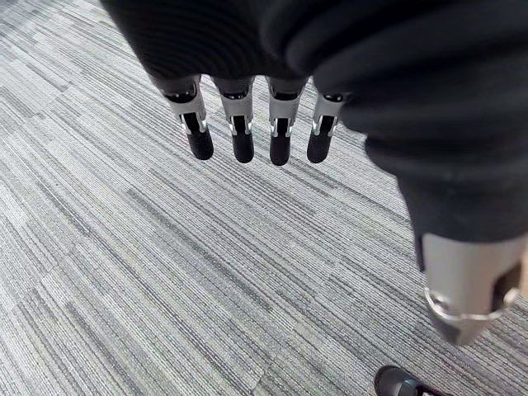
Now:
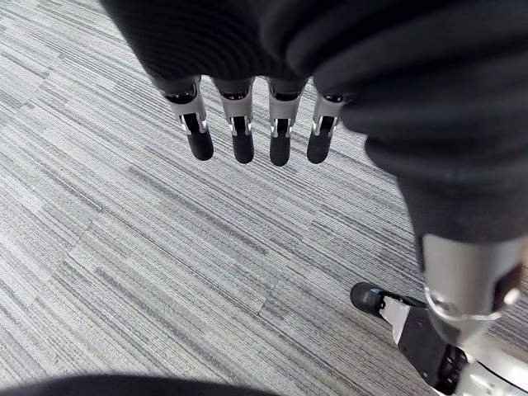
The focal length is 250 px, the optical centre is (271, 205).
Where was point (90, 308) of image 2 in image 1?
[49, 351]
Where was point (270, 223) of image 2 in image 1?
[278, 271]
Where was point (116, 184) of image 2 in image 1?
[111, 206]
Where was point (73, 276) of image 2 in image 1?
[40, 309]
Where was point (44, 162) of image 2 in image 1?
[41, 174]
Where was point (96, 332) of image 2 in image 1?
[51, 384]
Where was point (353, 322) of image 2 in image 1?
out of view
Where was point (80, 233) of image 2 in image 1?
[59, 258]
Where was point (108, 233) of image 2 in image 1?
[89, 262]
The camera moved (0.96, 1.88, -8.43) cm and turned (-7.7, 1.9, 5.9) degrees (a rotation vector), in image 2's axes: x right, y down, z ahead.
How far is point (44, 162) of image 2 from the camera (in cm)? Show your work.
Same point in image 1: (41, 174)
Lens distortion: small
Without the rotation = (41, 174) rotated by (7.7, -1.9, -5.9) degrees = (16, 163)
Parallax in x = 16 − 44 = -28 px
Pixels from centre = 16 − 271 = -255 px
Depth = (focal length × move right − pixels from centre × move ahead) ÷ parallax = (250 × 0.96 − (-255) × (-8.43)) ÷ (-28) = (240 − 2149.65) ÷ (-28) = -1909.65 ÷ (-28) = 68.2 cm
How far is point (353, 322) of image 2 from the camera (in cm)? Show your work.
Same point in image 1: out of view, so can't triangulate
Depth by eye ≈ 49.9 cm
